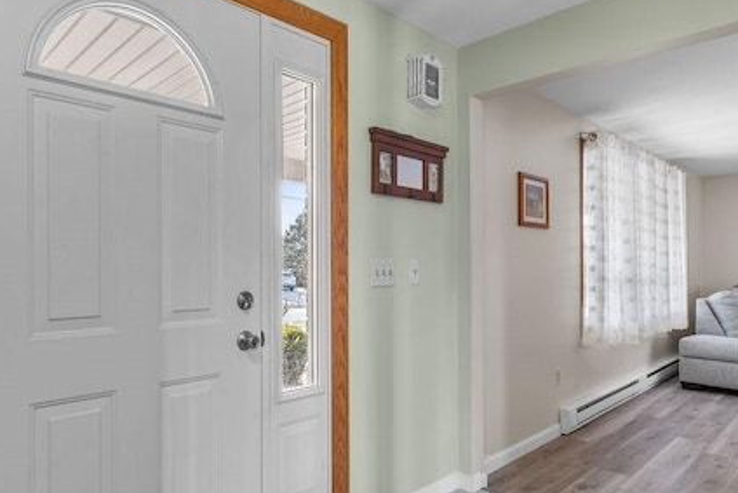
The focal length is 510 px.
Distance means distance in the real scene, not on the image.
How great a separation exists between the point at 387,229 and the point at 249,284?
816 millimetres

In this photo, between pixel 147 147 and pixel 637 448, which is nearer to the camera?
pixel 147 147

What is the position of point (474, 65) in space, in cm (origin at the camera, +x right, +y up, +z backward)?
(53, 94, -280)

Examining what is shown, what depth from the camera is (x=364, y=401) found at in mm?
2249

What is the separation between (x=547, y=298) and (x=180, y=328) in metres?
2.79

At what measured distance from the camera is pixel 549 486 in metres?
2.87

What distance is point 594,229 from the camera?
4186 mm

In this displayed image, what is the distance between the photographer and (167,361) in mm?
1536

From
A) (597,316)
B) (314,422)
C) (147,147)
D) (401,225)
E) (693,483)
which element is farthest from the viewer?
(597,316)

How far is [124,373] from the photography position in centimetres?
143

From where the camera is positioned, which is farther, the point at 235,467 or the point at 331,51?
the point at 331,51

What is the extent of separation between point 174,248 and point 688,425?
4.17 meters

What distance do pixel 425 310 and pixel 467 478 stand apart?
951 millimetres

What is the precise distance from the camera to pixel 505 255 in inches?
129

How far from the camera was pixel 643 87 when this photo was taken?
3.56 meters

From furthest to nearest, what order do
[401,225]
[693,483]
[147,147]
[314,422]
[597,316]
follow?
[597,316]
[693,483]
[401,225]
[314,422]
[147,147]

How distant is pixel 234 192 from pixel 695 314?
6.30 m

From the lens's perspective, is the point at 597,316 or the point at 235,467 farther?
the point at 597,316

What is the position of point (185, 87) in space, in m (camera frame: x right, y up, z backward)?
(-0.61, 0.52, -1.62)

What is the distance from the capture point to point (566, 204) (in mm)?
3976

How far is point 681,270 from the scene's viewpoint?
596 cm

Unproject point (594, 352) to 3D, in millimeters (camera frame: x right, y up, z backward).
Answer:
(1745, -850, -4297)

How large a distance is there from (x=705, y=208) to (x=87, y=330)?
7.49m
